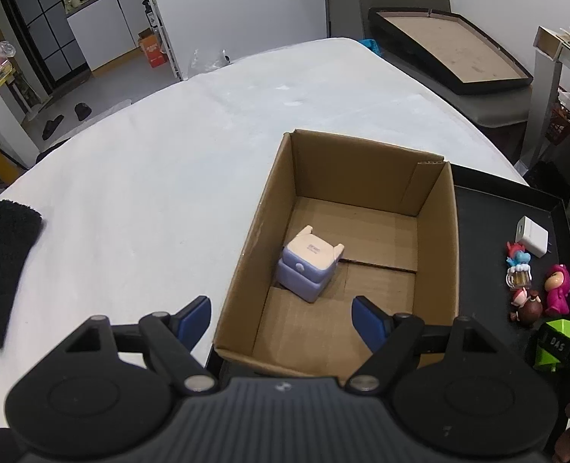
* **point (103, 156) depth (from camera) (millimetres):** 435
* **range to point (331, 322) (millimetres):** 243
* **viewer distance to point (331, 149) (millimetres):** 248
* **camera depth of point (189, 181) (millimetres):** 368
* **closer one (point (188, 19), point (65, 104)):** point (188, 19)
* **depth reading for point (144, 63) (millimetres):** 1706
